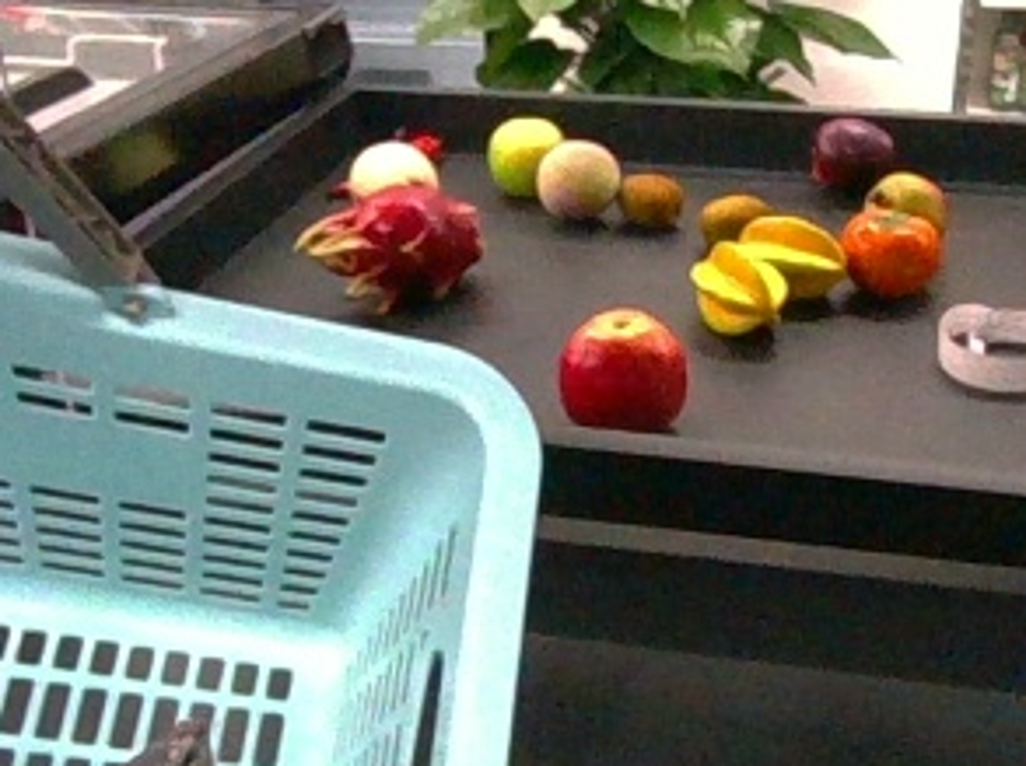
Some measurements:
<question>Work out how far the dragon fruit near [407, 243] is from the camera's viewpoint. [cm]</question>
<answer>About 118.8 centimeters.</answer>
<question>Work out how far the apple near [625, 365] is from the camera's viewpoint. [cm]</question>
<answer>About 100.1 centimeters.</answer>
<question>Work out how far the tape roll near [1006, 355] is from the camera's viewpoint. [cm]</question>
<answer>About 113.2 centimeters.</answer>
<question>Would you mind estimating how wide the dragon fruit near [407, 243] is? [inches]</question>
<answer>About 4.3 inches.</answer>
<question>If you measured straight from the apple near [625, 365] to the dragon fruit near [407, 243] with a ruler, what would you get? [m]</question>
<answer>About 0.290 meters.</answer>
